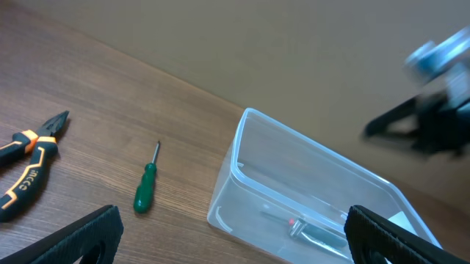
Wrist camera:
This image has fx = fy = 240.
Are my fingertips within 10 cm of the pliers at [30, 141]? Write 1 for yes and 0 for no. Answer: 0
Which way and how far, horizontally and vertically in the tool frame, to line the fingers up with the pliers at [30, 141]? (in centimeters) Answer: The sideways and vertical offset from the gripper's axis to the pliers at [30, 141] is 22.1 cm to the left and 4.8 cm down.
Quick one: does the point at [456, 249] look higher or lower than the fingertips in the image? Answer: The point at [456, 249] is lower in the image.
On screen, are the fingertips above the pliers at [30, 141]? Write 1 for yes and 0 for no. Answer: 0.
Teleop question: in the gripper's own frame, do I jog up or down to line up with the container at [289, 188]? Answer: In the gripper's frame, pointing straight at the container at [289, 188] requires the gripper to move down.
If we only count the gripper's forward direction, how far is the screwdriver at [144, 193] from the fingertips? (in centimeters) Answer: About 14.1 cm.
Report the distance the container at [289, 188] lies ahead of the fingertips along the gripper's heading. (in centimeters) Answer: It's 27.8 cm.
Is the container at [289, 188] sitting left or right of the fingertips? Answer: I'd say right.
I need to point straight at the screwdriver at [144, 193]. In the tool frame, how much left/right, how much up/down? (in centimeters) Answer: Shift 10.4 cm to the left and 10.9 cm down.
